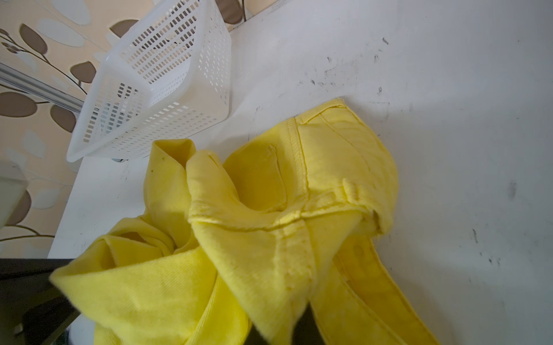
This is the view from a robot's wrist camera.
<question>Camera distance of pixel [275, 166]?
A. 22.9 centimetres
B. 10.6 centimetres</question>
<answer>A. 22.9 centimetres</answer>
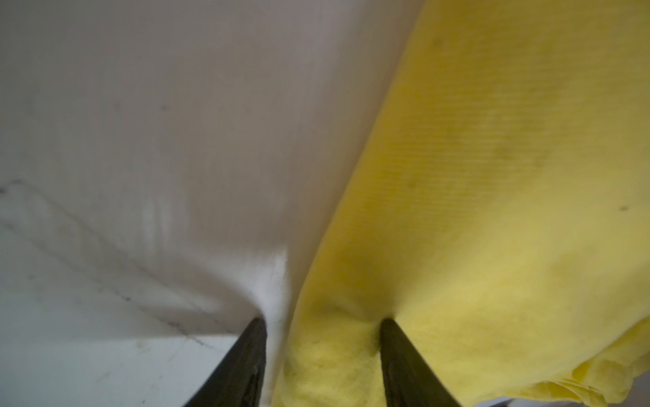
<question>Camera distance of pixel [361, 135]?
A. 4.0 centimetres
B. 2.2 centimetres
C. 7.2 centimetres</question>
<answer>C. 7.2 centimetres</answer>
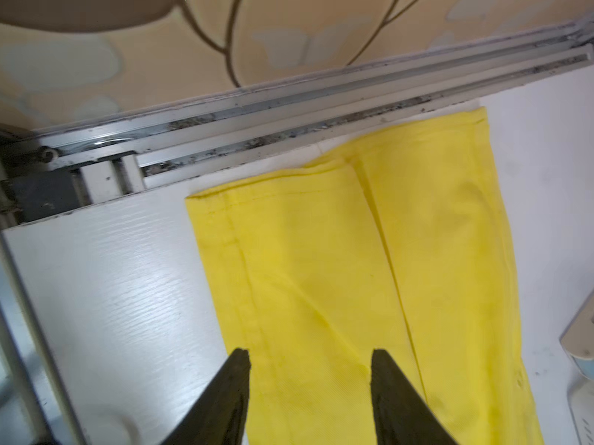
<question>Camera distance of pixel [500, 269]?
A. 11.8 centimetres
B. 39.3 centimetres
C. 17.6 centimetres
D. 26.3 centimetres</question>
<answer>D. 26.3 centimetres</answer>
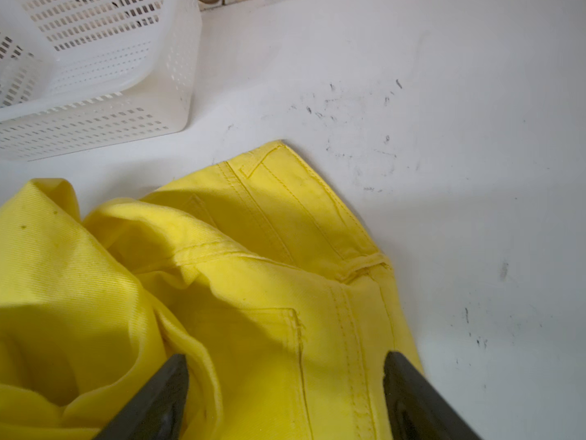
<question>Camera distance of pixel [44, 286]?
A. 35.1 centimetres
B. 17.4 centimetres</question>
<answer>B. 17.4 centimetres</answer>
